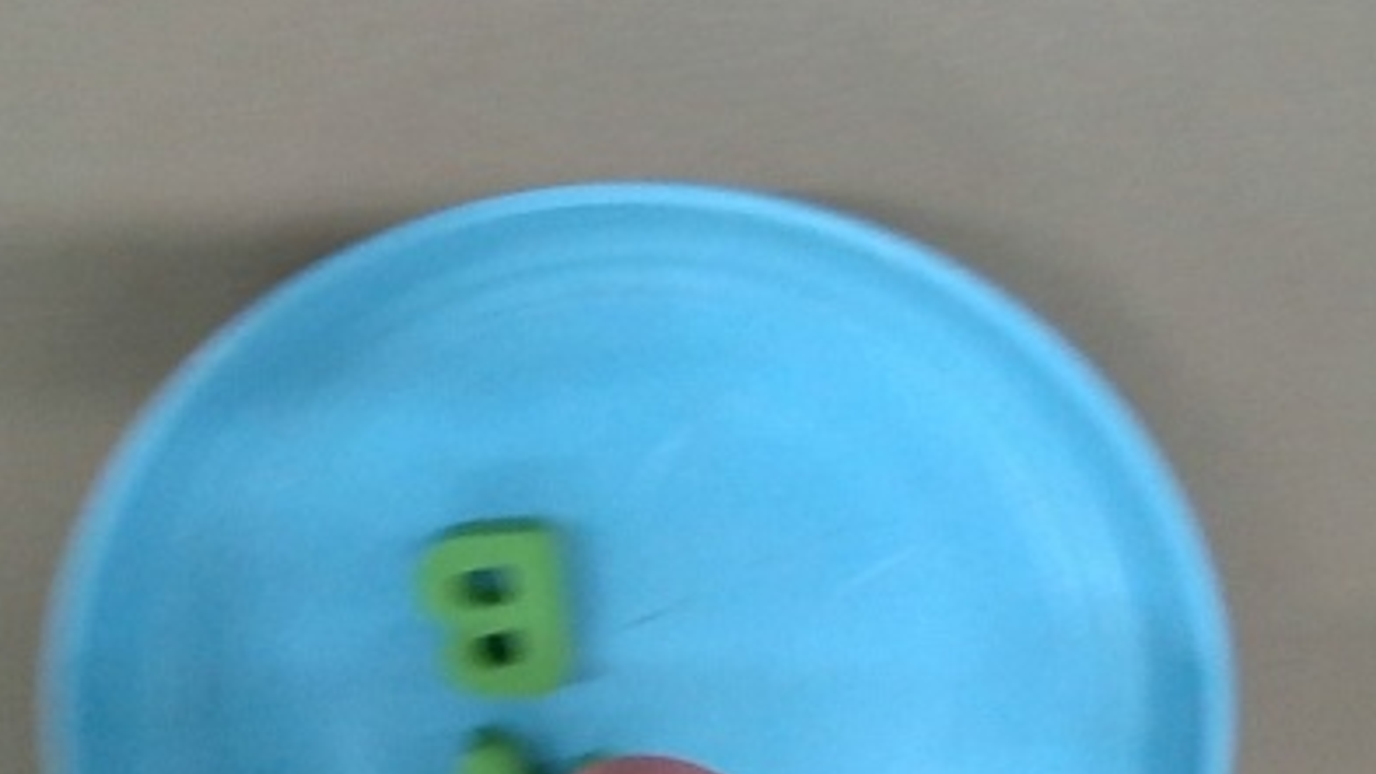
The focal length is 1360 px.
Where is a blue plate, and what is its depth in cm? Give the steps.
Location: (891, 579)
Edge pixels: (53, 626), (1223, 621)
Size in the image = sqrt((1223 - 53)^2 + (626 - 621)^2) = 1170 px
Real size ≈ 19.0 cm
Depth = focal length * real size / size in the image = 1360 * 19.0 / 1170 = 22.1 cm
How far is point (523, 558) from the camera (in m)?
0.236
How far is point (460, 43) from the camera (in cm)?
21.9
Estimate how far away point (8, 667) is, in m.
0.247
